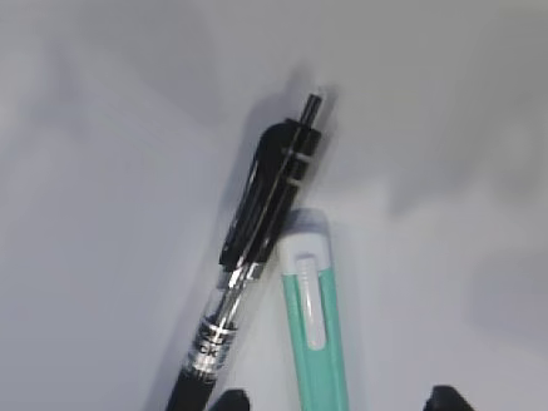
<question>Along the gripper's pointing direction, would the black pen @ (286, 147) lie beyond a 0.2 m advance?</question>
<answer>No</answer>
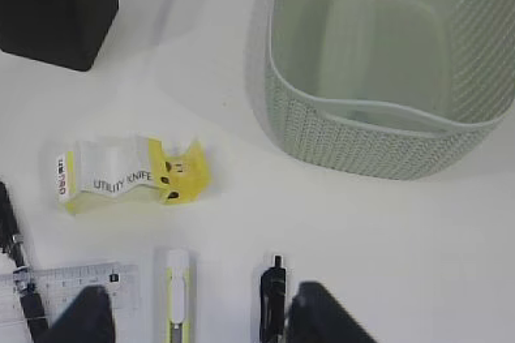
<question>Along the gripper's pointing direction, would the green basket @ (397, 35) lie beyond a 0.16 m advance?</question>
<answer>Yes</answer>
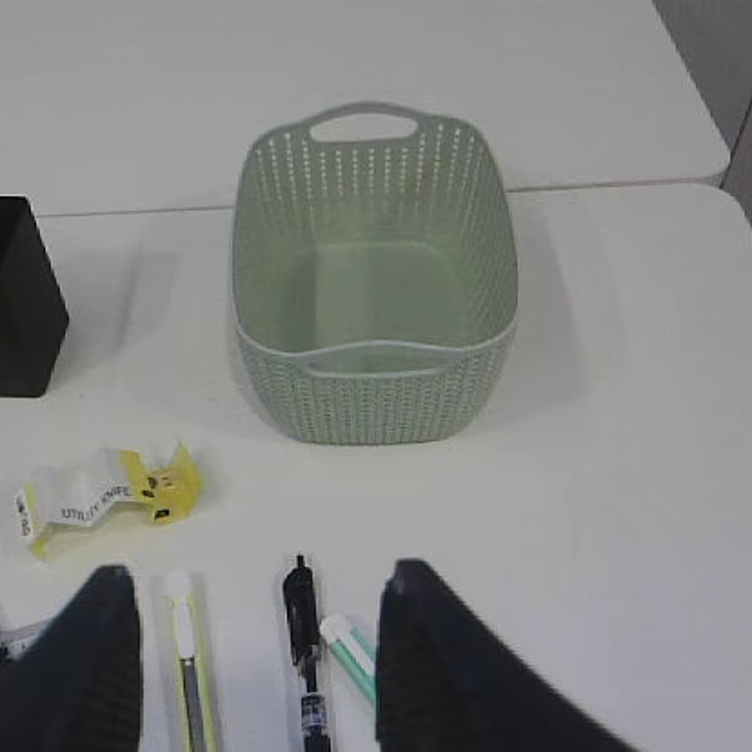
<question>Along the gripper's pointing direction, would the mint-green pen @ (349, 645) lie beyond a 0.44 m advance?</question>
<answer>No</answer>
